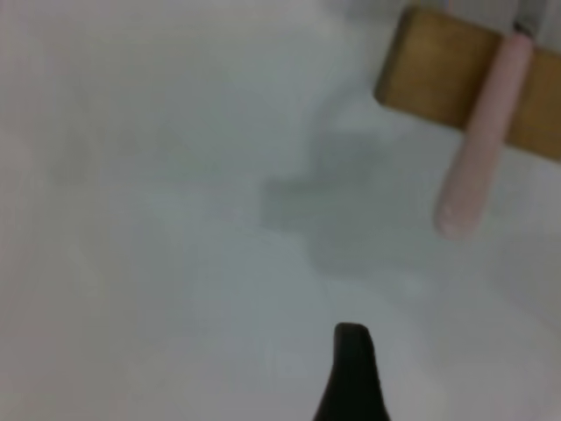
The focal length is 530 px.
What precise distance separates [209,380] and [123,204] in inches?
3.65

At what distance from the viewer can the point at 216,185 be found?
0.738ft

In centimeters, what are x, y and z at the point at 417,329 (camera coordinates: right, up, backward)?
(6.3, -5.1, -23.9)

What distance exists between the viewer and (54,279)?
24.3 centimetres

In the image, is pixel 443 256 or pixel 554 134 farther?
pixel 443 256

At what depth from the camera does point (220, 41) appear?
0.682 ft

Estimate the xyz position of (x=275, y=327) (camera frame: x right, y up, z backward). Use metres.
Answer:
(0.000, -0.051, -0.243)

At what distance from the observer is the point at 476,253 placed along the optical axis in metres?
0.23

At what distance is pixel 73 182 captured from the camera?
229 mm

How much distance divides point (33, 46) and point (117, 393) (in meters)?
0.16

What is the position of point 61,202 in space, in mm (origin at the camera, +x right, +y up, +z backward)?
(-92, 6, -232)

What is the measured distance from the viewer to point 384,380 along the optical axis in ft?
0.81

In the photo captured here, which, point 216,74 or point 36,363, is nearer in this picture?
point 216,74

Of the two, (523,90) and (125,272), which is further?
(125,272)

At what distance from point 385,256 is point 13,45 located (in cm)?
17.4

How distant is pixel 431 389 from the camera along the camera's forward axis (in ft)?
0.81

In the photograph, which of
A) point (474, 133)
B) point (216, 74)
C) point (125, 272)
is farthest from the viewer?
point (125, 272)

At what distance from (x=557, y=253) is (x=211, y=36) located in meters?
0.17

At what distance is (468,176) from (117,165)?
0.14 metres

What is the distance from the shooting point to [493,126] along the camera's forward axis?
0.17 meters

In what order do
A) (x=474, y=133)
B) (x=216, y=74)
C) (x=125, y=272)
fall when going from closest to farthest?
(x=474, y=133) < (x=216, y=74) < (x=125, y=272)

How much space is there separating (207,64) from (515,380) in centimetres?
19.3

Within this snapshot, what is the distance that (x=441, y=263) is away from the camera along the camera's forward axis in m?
0.23
